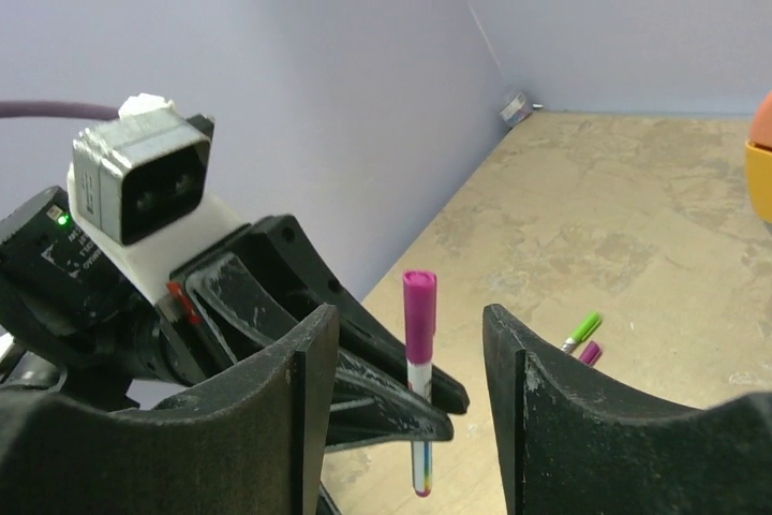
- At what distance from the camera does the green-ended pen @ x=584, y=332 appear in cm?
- 52.2 centimeters
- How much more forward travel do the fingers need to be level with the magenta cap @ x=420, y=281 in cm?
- 1.6 centimeters
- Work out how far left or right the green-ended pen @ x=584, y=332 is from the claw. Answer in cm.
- Right: 19.4 centimeters
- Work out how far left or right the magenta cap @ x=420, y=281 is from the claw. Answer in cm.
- Right: 0.4 centimeters
